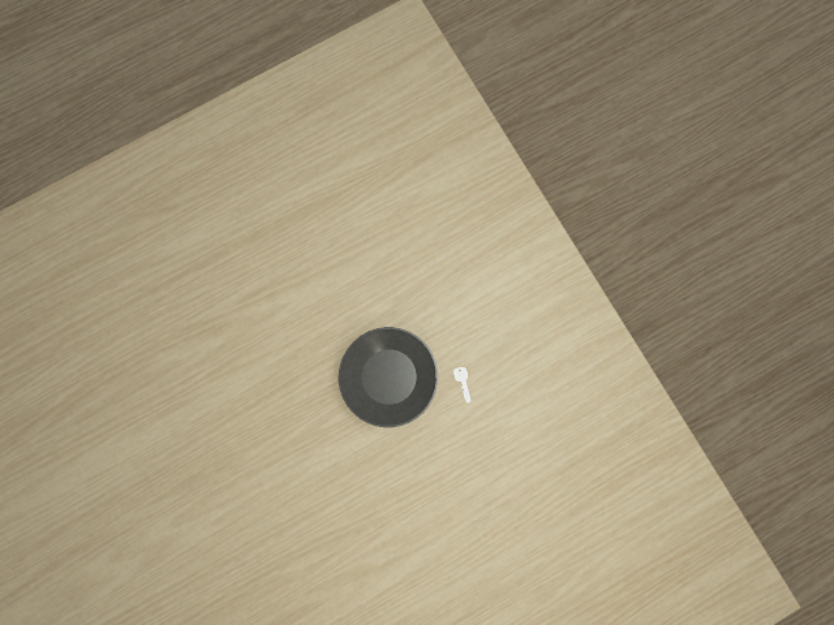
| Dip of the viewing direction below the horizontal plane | 83° |
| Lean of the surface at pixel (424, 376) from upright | 58° |
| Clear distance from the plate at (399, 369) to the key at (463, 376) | 3.1 centimeters |
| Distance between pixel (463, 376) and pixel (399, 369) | 9.5 centimeters |
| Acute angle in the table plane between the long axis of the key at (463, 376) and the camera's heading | 12° |
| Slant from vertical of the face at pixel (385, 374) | 90° |
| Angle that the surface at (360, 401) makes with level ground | 33° |
